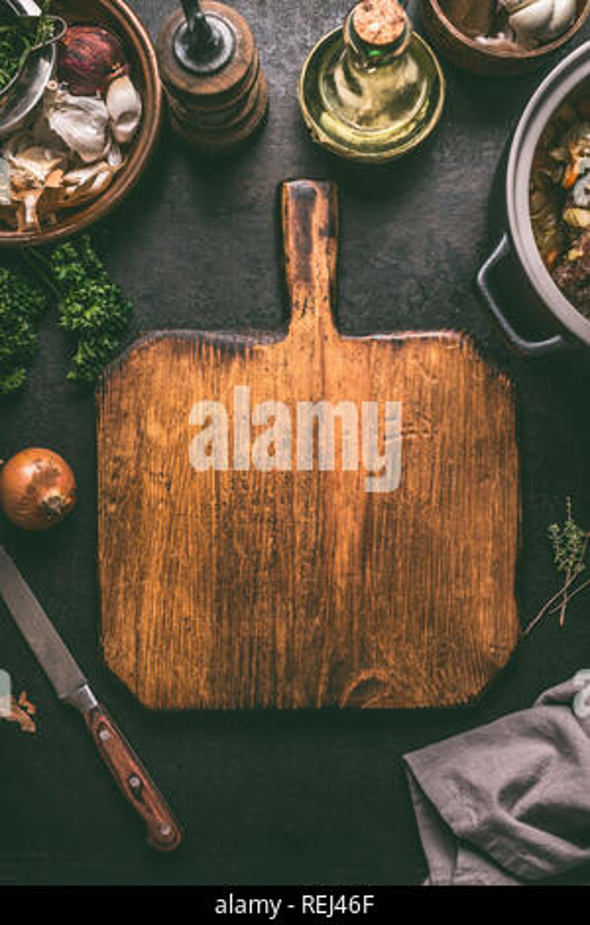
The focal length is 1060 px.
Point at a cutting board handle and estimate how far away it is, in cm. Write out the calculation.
Position in the image: (311, 254)
Edges: (309, 180), (313, 337)
Apparent span = √((313 - 309)² + (337 - 180)²) = 157 px
Real span ≈ 12.0 cm
Depth = focal length × real span / apparent span = 1060 × 12.0 / 157 = 81.0 cm
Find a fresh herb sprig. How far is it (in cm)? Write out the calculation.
Position in the image: (85, 306)
Edges: (65, 245), (103, 369)
Apparent span = √((103 - 65)² + (369 - 245)²) = 130 px
Real span ≈ 10.0 cm
Depth = focal length × real span / apparent span = 1060 × 10.0 / 130 = 81.5 cm
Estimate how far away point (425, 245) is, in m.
0.845
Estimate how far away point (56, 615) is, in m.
0.856
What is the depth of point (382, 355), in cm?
81.5
